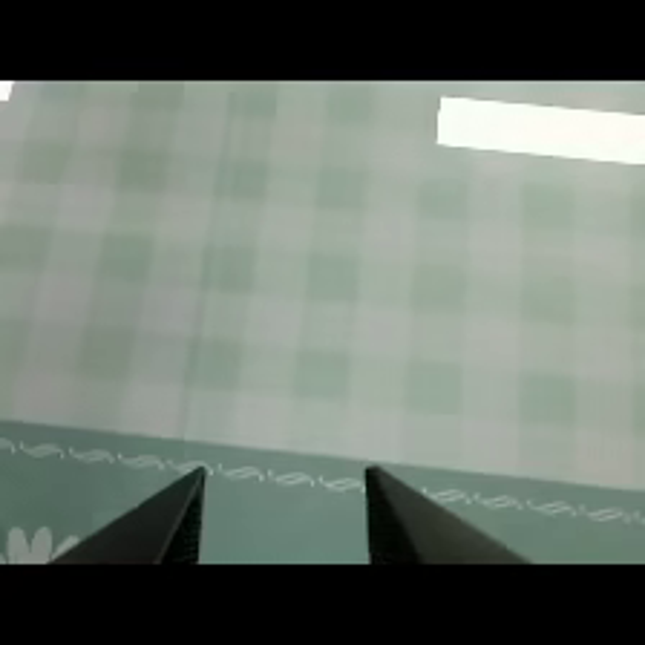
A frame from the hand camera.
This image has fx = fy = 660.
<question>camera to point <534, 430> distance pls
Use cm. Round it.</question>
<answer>47 cm</answer>
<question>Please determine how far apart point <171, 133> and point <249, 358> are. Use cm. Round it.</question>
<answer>20 cm</answer>
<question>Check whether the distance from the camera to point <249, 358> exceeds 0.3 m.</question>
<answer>Yep</answer>
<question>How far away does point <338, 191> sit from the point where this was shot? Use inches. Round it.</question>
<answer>21 in</answer>
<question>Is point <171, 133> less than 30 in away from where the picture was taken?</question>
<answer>Yep</answer>
